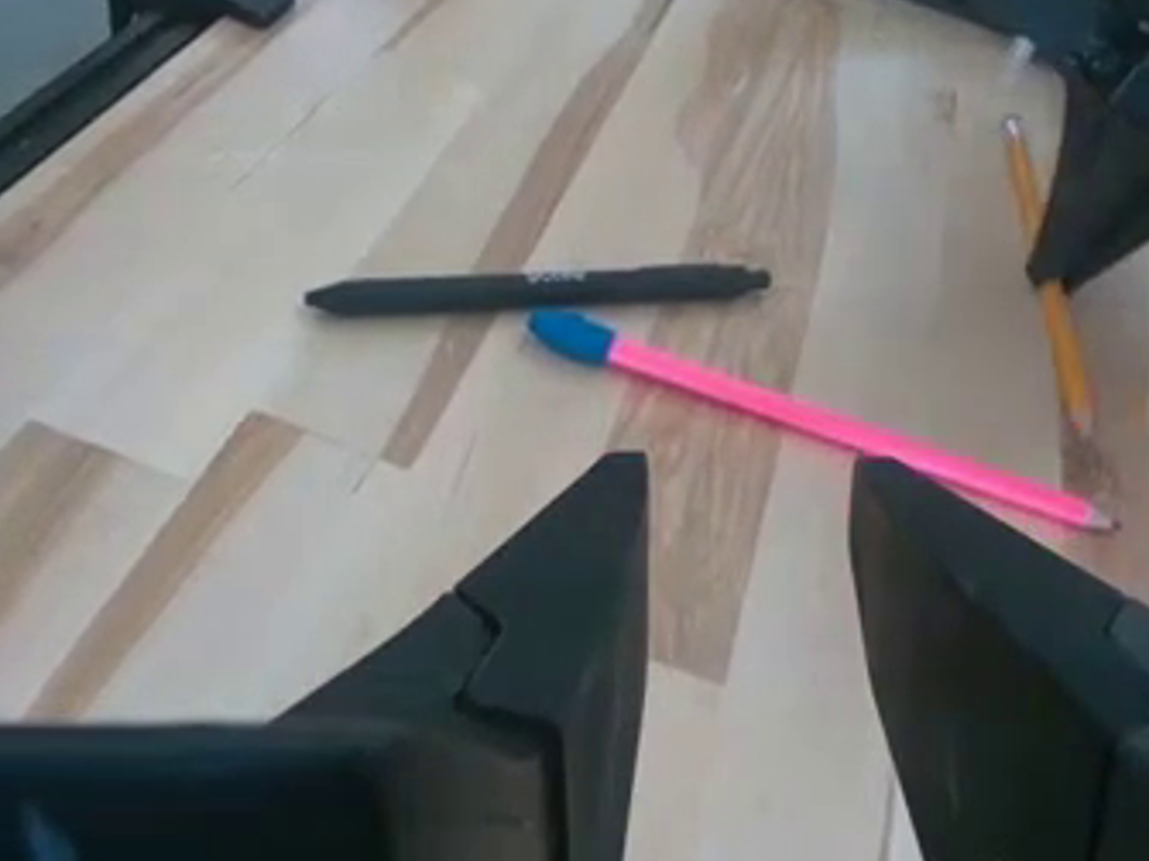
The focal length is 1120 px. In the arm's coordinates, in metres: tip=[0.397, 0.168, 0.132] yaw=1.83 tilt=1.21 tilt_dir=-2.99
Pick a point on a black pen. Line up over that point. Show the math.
Black pen: pixel (670, 282)
Where the gripper would land: below the image
Gap right in the image ≈ 0.034 m
Gap up in the image ≈ 0.195 m
Image right, in the arm's axes = (cos(yaw), sin(yaw)) = (cos(1.83), sin(1.83)) = (-0.256, 0.967)
Image up, in the arm's axes = (-sin(yaw), cos(yaw)) = (-0.967, -0.256)
Move = gap right × image right + gap up × image up = 0.034 × (-0.256, 0.967) + 0.195 × (-0.967, -0.256) = (-0.197, -0.017) m
New position = tip + move = (0.397, 0.168) + (-0.197, -0.017) = (0.200, 0.151) m
Length of the move = √((-0.197)² + (-0.017)²) = 0.198 m
Lined up before the move (within 0.02 m)? 0.198 ≥ 0.02, so no
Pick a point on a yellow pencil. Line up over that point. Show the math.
Yellow pencil: pixel (1075, 396)
Where the gripper would land: below the image
Gap right in the image ≈ 0.174 m
Gap up in the image ≈ 0.185 m
Image right, in the arm's axes = (cos(yaw), sin(yaw)) = (cos(1.83), sin(1.83)) = (-0.256, 0.967)
Image up, in the arm's axes = (-sin(yaw), cos(yaw)) = (-0.967, -0.256)
Move = gap right × image right + gap up × image up = 0.174 × (-0.256, 0.967) + 0.185 × (-0.967, -0.256) = (-0.223, 0.121) m
New position = tip + move = (0.397, 0.168) + (-0.223, 0.121) = (0.174, 0.289) m
Length of the move = √((-0.223)² + 0.121²) = 0.254 m
Lined up before the move (within 0.02 m)? 0.254 ≥ 0.02, so no
